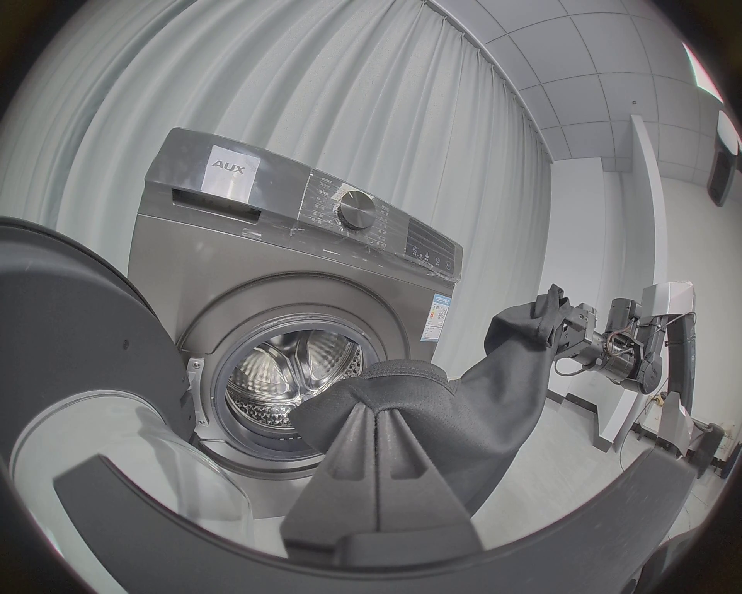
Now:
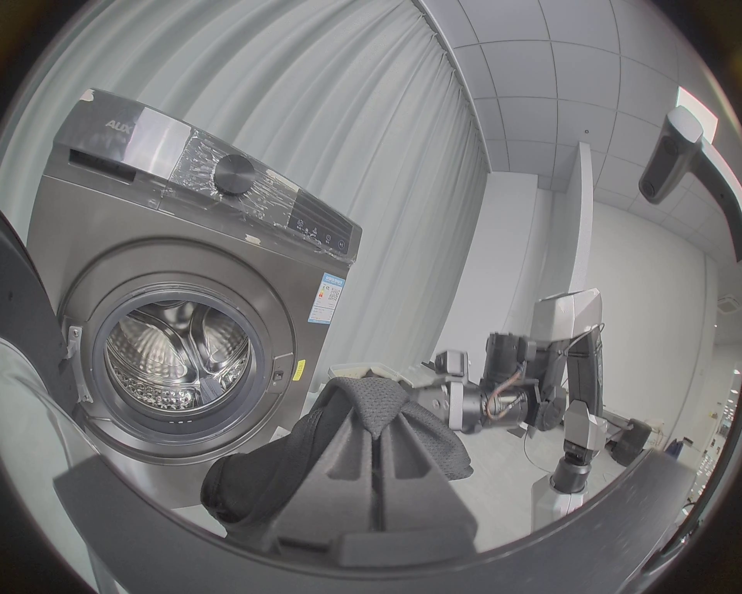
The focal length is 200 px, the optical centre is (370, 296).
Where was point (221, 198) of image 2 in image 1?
[348, 233]
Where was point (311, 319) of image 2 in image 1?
[423, 338]
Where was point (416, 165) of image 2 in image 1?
[483, 170]
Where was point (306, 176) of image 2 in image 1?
[388, 196]
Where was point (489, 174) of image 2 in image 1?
[552, 164]
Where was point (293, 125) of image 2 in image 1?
[366, 151]
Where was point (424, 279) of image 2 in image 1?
[505, 286]
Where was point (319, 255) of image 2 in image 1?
[431, 277]
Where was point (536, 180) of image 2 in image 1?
[600, 163]
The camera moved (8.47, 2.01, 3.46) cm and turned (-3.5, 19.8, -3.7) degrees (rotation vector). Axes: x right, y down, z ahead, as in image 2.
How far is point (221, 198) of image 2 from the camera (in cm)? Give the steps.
In image 1: (348, 233)
Lens distortion: too large to triangulate
Estimated depth ≈ 22.0 cm
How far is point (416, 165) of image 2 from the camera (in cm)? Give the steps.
In image 1: (483, 170)
Lens distortion: too large to triangulate
Estimated depth ≈ 116.0 cm
